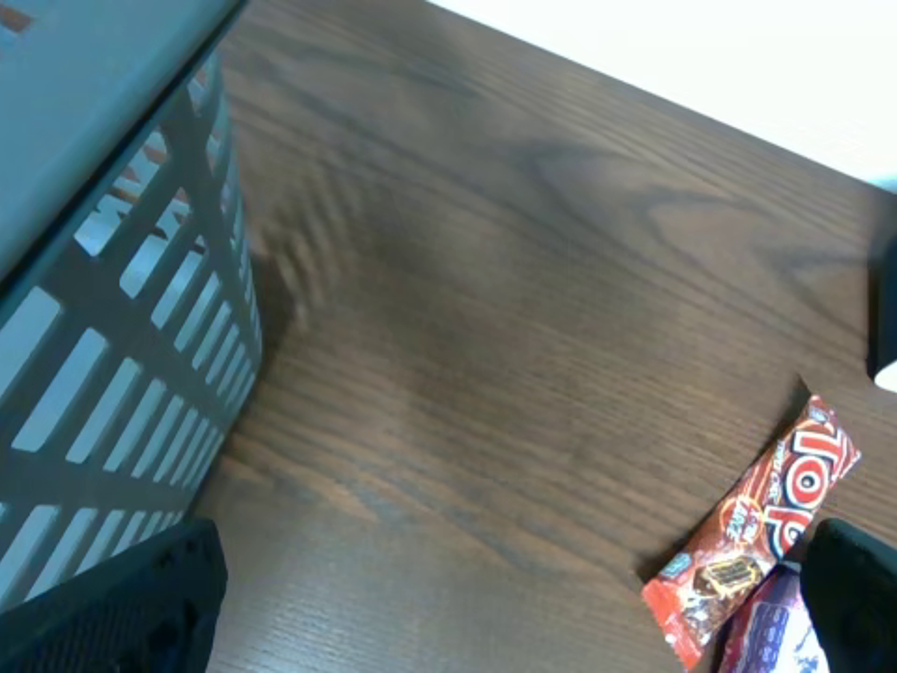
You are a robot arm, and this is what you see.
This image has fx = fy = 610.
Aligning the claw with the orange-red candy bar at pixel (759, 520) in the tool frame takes 6 in to the right and 7 in down.
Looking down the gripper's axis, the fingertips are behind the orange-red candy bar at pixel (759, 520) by 8 in.
